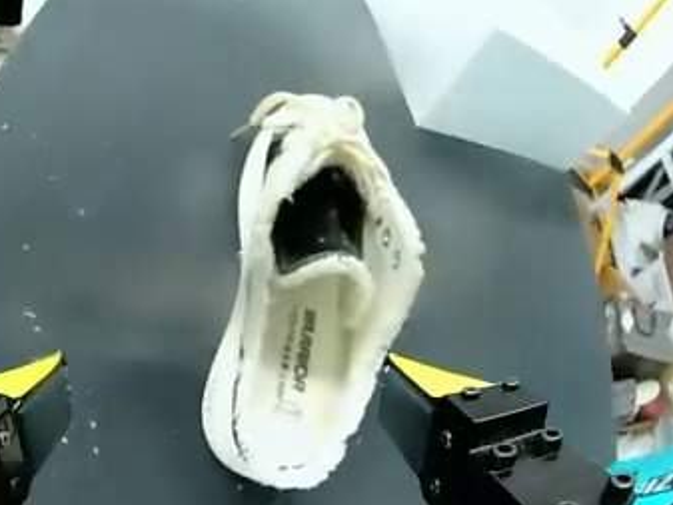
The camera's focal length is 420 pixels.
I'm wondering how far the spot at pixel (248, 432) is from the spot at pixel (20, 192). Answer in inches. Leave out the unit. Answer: 8.1
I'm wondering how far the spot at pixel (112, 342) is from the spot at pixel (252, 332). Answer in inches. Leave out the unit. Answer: 3.5
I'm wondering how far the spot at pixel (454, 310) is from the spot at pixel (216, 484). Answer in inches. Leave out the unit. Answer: 8.7
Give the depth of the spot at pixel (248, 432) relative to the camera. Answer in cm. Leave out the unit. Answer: 19.0
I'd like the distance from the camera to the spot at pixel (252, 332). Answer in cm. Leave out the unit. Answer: 19.0
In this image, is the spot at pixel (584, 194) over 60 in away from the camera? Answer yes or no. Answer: Yes
